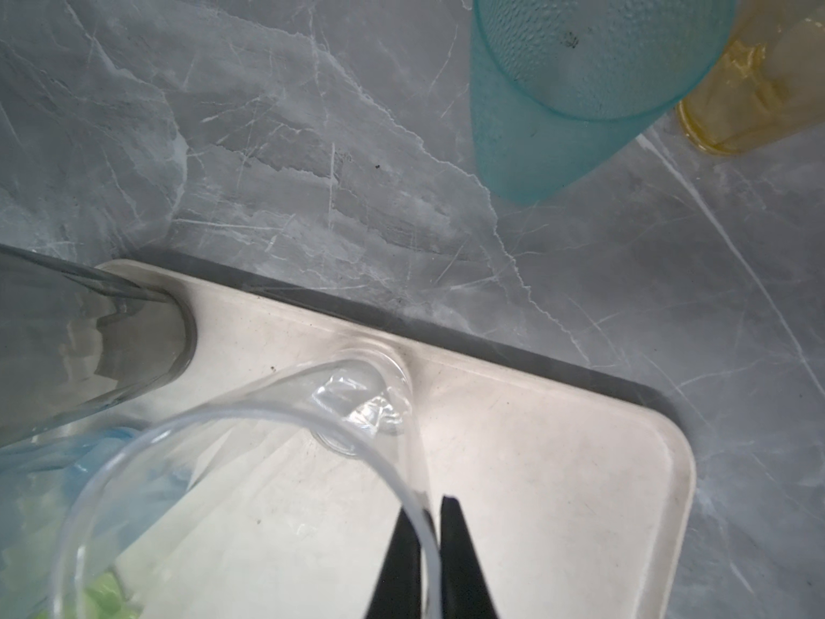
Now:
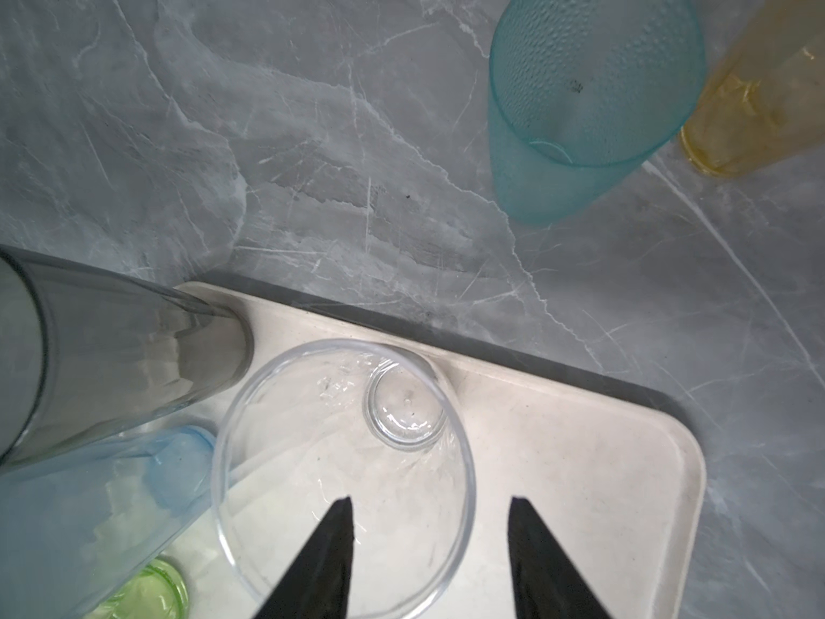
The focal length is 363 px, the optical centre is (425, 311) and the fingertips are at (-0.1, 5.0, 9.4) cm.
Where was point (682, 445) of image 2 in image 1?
[671, 444]
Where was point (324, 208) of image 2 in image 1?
[280, 176]
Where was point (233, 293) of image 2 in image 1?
[171, 274]
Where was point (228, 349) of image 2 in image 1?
[163, 339]
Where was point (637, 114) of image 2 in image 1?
[644, 67]
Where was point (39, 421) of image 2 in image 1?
out of view
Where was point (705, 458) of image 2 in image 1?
[694, 457]
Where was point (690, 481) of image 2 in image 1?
[678, 482]
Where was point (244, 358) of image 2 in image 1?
[185, 350]
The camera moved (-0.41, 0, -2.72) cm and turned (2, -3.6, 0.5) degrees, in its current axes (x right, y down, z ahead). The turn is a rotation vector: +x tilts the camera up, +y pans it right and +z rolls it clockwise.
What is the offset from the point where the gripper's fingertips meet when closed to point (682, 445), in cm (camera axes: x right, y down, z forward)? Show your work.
Same point in image 1: (671, 444)
Lens distortion: small
With the camera's turn undone = (671, 444) rotated by (-2, 3.6, -0.5) degrees = (711, 463)
Parallax in x = 711 - 682 = 29 px
Pixels from centre = 711 - 425 = 286 px
Depth = (focal length * move right - pixels from centre * move ahead) / parallax = (363 * (-0.41) - 286 * (-2.72)) / 29 = (-148.83 - (-777.92)) / 29 = 629.09 / 29 = 21.7 cm
Right of the camera: about 15.4 cm
Down from the camera: about 7.5 cm
Offset = (right, down, depth) - fingertips = (15.4, 7.5, 21.7) - (-0.1, 5.0, 9.4) = (15.5, 2.5, 12.3) cm
If I closed now, would that point be between the fingertips? no
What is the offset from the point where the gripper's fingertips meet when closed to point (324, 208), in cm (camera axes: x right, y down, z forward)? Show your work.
Same point in image 1: (280, 176)
Lens distortion: small
With the camera's turn undone = (280, 176) rotated by (-2, 3.6, -0.5) degrees = (306, 194)
Parallax in x = 306 - 324 = -18 px
Pixels from centre = 306 - 425 = -119 px
Depth = (focal length * move right - pixels from centre * move ahead) / parallax = (363 * (-0.41) - (-119) * (-2.72)) / (-18) = (-148.83 - 323.68) / (-18) = -472.51 / (-18) = 26.3 cm
Right of the camera: about -7.3 cm
Down from the camera: about -7.1 cm
Offset = (right, down, depth) - fingertips = (-7.3, -7.1, 26.3) - (-0.1, 5.0, 9.4) = (-7.2, -12.1, 16.9) cm
If I closed now, would that point be between the fingertips? no
